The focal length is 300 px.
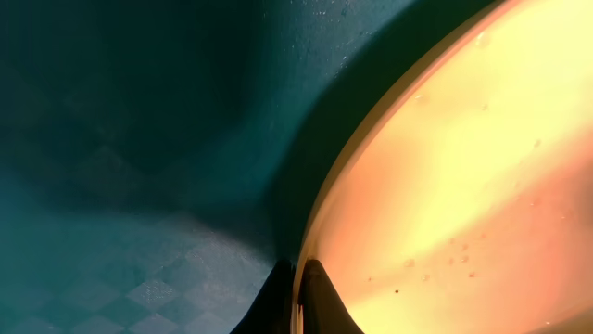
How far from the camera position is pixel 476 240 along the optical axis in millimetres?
108

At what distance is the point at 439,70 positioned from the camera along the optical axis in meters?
0.076

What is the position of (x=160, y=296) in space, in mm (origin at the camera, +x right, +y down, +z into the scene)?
(-45, 42, 97)

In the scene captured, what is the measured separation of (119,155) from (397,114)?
7.1 cm

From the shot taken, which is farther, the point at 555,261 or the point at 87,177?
the point at 555,261

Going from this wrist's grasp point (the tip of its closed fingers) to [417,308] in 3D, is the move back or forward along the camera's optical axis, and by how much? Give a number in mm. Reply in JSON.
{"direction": "forward", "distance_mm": 22}

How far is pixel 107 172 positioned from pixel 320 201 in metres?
0.056

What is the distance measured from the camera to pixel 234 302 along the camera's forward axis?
0.105m

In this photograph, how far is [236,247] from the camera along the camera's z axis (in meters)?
0.092

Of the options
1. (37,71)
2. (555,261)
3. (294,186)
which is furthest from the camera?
(555,261)

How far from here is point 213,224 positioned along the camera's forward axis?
0.286 ft

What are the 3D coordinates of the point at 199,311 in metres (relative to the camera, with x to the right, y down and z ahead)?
(-0.034, 0.050, 0.104)

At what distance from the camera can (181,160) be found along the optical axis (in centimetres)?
7.6

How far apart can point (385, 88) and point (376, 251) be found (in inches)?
2.12

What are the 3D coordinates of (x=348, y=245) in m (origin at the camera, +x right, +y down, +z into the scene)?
(0.016, 0.025, 0.096)

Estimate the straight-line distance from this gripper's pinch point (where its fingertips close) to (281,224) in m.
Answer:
0.017

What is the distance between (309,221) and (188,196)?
0.036 m

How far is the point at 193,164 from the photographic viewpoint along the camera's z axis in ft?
0.252

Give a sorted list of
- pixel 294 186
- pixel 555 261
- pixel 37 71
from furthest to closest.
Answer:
1. pixel 555 261
2. pixel 294 186
3. pixel 37 71

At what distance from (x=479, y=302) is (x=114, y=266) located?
138mm

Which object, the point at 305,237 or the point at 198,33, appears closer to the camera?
the point at 198,33

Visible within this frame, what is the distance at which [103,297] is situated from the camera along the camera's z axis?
0.093 m

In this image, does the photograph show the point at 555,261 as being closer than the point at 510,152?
No

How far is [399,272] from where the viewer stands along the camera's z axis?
107mm

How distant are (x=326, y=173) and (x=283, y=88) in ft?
0.089

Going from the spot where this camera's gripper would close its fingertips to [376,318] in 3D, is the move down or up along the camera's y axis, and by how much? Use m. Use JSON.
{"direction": "down", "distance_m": 0.024}

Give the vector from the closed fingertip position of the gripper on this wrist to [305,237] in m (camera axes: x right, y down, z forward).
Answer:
(0.003, -0.012, -0.002)
